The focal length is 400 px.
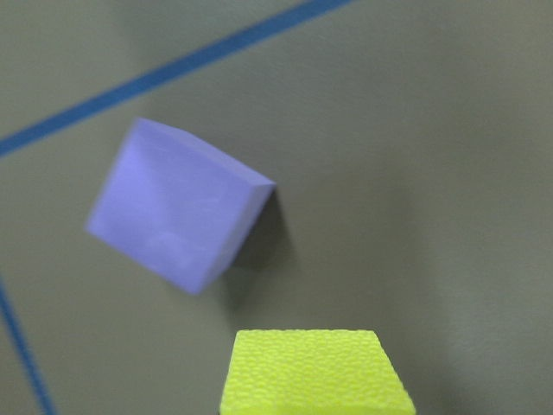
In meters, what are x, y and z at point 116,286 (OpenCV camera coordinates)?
(-0.114, 0.057, 0.283)

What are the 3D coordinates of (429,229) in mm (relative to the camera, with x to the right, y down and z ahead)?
(93, 14, 242)

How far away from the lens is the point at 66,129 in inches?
11.05

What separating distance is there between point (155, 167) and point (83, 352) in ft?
0.578

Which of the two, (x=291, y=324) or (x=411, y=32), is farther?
(x=291, y=324)

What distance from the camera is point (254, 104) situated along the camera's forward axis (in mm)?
254

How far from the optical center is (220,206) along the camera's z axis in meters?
0.199

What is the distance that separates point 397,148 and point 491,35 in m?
0.080

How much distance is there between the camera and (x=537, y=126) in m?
0.224

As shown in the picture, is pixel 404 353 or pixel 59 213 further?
pixel 59 213

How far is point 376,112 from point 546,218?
115 millimetres

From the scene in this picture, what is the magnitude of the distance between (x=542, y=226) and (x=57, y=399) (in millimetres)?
355

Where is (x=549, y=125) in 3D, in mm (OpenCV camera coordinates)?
(153, -45, 223)

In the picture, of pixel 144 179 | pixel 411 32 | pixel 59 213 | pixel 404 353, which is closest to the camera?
pixel 144 179

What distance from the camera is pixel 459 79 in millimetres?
230

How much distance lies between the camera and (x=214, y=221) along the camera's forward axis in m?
0.200

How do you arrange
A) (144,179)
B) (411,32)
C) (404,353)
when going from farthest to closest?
(404,353), (411,32), (144,179)

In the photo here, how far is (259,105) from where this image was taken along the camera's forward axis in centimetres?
25.3

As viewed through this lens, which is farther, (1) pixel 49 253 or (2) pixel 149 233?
(1) pixel 49 253

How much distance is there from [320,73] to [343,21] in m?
0.033

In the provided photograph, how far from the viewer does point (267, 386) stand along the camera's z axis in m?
0.101

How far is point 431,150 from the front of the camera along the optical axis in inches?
9.30
